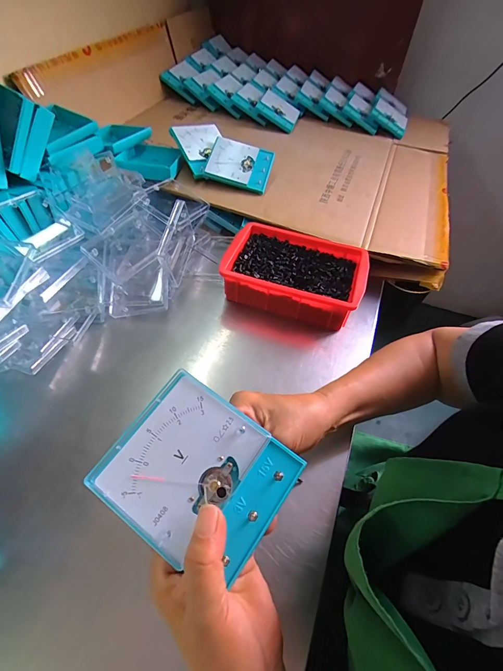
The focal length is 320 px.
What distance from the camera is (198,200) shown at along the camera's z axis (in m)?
0.55

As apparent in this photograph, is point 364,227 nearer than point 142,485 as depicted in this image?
No

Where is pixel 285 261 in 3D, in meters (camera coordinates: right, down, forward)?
(0.053, -0.116, 0.498)

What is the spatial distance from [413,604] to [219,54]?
1171 mm

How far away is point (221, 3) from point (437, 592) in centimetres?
128.0

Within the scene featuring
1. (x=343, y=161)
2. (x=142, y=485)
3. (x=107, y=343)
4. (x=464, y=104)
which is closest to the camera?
(x=142, y=485)

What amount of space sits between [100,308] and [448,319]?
1582 millimetres

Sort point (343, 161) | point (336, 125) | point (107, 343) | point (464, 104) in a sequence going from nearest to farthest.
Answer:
point (107, 343)
point (343, 161)
point (336, 125)
point (464, 104)

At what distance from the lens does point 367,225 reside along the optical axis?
54.4 centimetres

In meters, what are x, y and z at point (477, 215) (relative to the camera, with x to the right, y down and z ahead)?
(0.772, -0.409, 1.088)

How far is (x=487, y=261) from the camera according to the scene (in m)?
1.29

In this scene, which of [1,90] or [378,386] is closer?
[378,386]

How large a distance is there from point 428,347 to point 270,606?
29.0cm

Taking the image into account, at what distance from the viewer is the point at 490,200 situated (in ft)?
3.38

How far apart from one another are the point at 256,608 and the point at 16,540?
9.51 inches

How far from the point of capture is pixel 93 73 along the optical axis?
62.1cm

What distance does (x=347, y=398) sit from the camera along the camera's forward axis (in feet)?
0.98

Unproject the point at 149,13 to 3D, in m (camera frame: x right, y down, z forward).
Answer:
(-0.235, -0.741, 0.732)

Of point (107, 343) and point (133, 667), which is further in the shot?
point (107, 343)

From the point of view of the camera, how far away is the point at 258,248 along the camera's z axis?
505 mm

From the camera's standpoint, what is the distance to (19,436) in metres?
0.35

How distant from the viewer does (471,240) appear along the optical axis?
1195mm

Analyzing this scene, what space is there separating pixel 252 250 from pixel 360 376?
0.882ft
